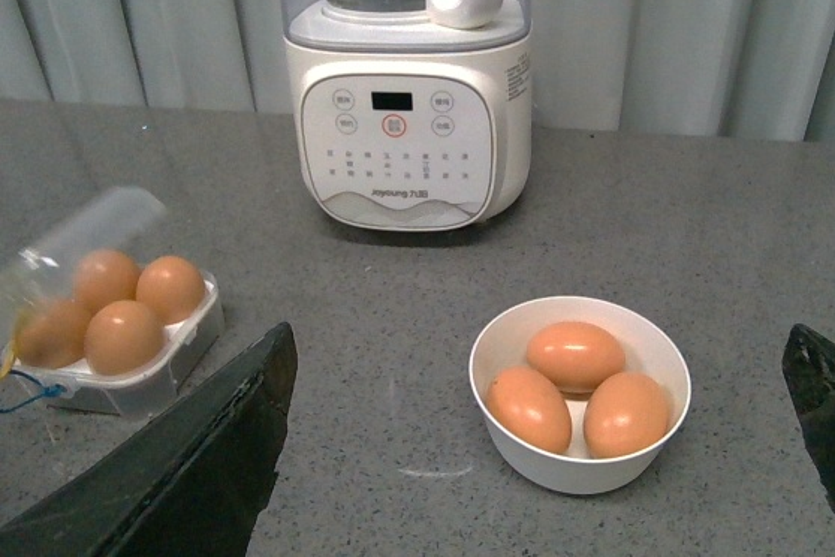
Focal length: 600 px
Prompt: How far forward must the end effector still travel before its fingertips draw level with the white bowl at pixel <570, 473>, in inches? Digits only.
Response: 4.4

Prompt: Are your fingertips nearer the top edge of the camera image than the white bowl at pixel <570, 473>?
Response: yes

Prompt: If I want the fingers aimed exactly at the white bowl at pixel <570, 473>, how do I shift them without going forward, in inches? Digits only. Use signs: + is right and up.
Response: [1.4, -7.5]

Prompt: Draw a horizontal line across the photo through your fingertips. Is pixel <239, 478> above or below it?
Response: below

